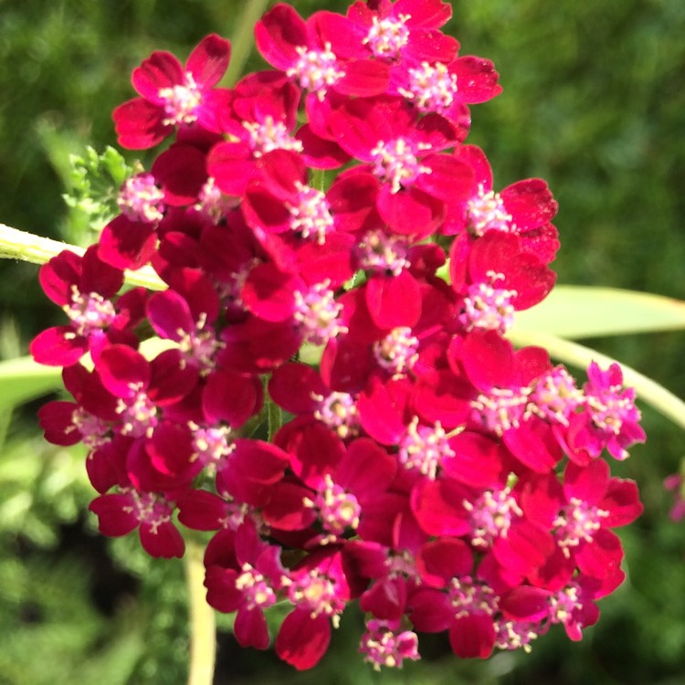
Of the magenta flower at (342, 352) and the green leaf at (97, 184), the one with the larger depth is the green leaf.
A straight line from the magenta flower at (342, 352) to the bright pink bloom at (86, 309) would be 0.7 inches long.
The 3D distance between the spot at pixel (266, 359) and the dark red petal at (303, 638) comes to 0.8 inches.
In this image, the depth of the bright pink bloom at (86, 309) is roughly 3.5 inches.
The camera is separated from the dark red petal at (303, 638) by 3.5 inches.
